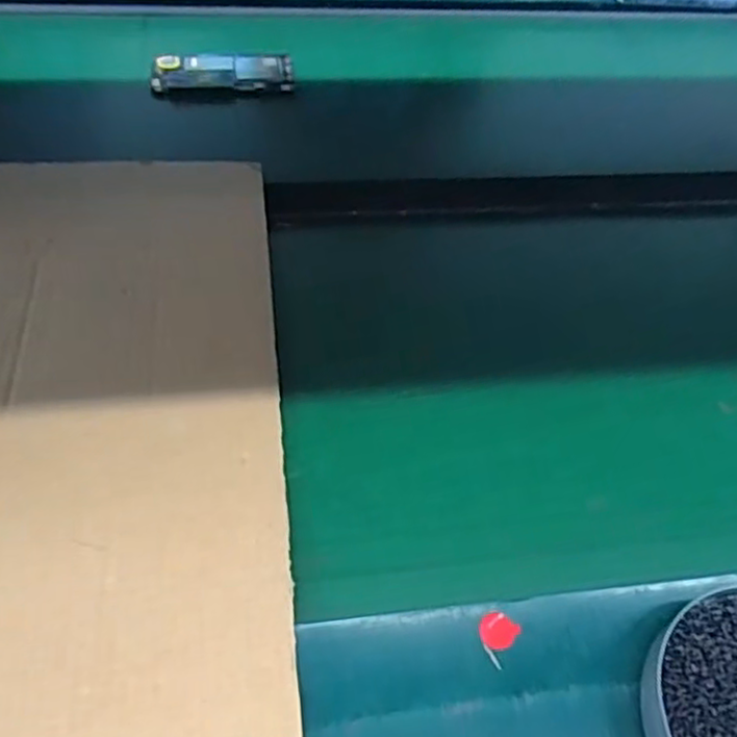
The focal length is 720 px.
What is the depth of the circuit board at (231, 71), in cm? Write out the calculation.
Endpoints: (150, 74), (293, 71)
True size ~ 12.9 cm
Size in the image = sqrt((293 - 150)**2 + (74 - 71)**2) = 143 px
Depth = focal length * true size / size in the image = 720 * 12.9 / 143 = 65.0 cm
